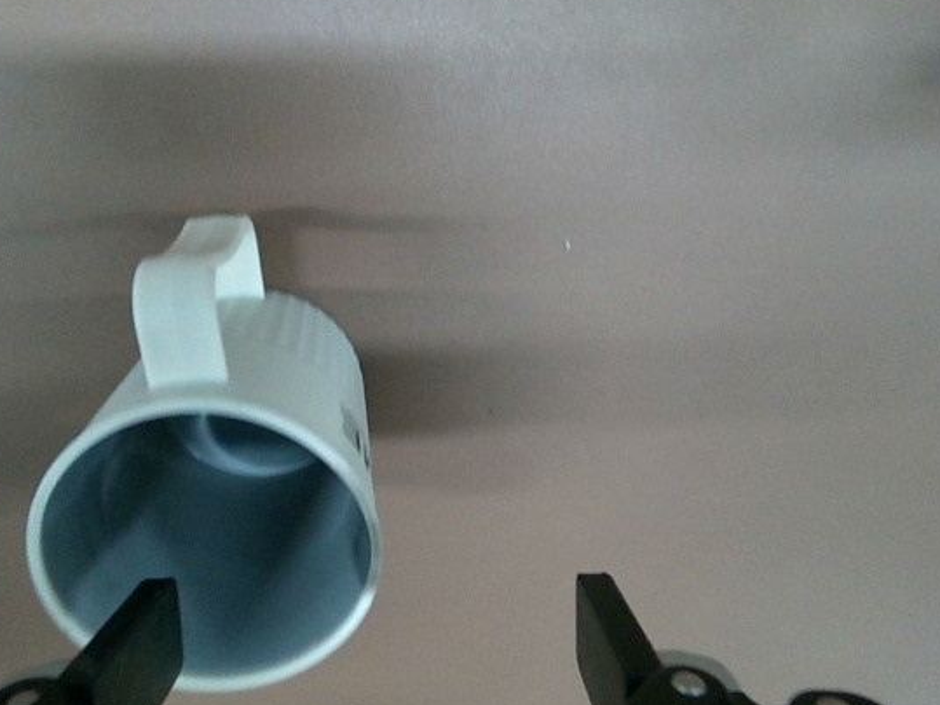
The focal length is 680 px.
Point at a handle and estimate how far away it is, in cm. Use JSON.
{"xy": [208, 266], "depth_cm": 16.6}
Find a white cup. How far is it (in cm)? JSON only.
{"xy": [217, 477], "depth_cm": 25.4}
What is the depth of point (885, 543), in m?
0.31
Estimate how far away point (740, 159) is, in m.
0.24
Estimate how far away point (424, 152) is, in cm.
22.9
